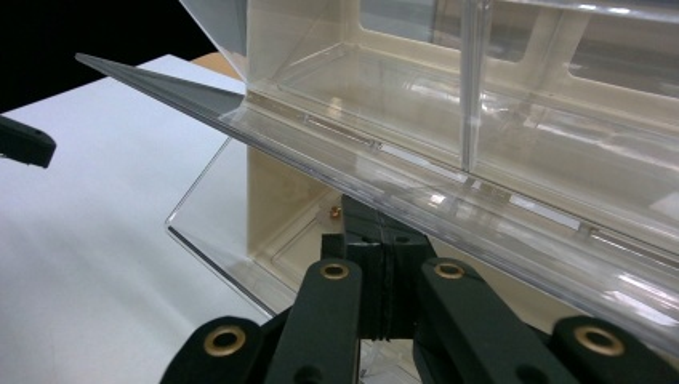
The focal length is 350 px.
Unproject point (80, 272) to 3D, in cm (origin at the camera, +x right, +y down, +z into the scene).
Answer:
(-19.5, 6.1, 26.2)

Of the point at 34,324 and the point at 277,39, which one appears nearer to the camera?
the point at 277,39

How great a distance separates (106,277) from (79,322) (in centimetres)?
3.6

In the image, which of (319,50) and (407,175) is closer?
(407,175)

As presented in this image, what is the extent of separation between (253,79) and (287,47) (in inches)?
1.11

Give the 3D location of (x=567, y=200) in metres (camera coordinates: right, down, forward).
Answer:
(0.077, 0.003, 0.115)

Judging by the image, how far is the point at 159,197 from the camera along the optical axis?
324 millimetres

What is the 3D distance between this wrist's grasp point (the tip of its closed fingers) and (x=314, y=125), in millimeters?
79

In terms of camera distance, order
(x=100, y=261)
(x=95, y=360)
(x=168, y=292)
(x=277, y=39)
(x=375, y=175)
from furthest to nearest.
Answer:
(x=100, y=261), (x=168, y=292), (x=95, y=360), (x=277, y=39), (x=375, y=175)

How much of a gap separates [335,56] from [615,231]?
175 millimetres

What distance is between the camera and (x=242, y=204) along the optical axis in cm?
25.6

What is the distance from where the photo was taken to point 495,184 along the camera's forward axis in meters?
0.126

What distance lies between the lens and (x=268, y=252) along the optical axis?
267 millimetres

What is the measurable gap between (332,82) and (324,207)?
122 mm

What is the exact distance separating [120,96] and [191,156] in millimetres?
204

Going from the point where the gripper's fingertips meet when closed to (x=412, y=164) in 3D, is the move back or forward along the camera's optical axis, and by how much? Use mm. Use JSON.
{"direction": "forward", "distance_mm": 33}

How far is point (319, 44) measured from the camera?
214 millimetres

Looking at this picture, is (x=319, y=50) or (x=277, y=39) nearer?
(x=277, y=39)

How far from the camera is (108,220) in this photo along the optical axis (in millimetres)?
303

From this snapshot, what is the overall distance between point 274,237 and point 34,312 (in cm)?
17.1

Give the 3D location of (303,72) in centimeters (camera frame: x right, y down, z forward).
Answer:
(-2.1, -7.1, 20.6)

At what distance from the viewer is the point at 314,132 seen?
0.560 feet

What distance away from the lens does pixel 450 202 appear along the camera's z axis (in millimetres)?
112

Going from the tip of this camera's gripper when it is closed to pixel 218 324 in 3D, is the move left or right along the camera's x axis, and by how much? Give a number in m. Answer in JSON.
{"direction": "left", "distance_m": 0.029}

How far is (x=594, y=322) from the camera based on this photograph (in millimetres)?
58

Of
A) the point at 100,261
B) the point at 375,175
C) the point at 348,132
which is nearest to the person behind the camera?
the point at 375,175

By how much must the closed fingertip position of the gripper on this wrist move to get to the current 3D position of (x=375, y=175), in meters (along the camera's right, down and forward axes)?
(0.005, -0.015, 0.015)
